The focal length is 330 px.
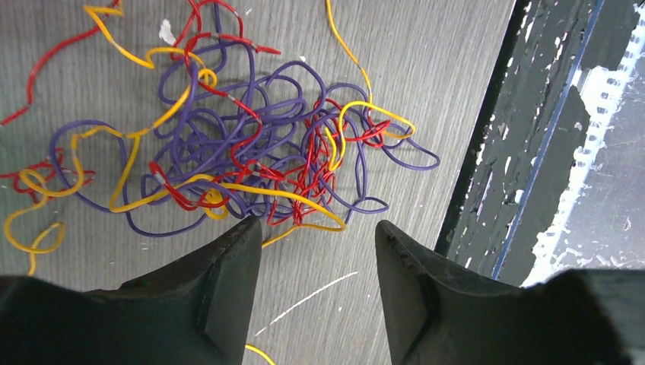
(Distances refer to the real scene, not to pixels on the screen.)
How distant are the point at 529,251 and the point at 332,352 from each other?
0.19 metres

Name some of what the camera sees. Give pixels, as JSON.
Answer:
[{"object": "cables", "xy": [251, 144]}]

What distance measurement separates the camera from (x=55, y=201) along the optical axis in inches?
5.95

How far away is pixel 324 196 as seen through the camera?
0.20 m

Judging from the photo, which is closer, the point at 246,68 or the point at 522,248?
the point at 246,68

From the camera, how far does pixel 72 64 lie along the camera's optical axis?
0.447 feet

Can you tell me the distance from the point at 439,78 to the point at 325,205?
0.343 ft

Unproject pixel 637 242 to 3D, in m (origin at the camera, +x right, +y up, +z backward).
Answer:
(0.338, -0.062, -0.350)

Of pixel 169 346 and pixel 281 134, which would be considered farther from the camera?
pixel 281 134

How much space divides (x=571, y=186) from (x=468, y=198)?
11.1cm

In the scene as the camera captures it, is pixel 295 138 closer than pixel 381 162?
Yes

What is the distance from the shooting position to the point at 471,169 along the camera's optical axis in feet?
0.78

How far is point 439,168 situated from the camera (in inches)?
8.84

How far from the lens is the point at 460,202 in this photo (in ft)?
0.80

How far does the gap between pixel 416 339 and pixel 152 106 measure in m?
0.14

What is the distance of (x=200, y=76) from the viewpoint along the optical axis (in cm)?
15.2

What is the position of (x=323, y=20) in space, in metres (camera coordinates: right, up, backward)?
(0.001, 0.083, -0.166)

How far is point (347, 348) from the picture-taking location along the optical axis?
0.25m
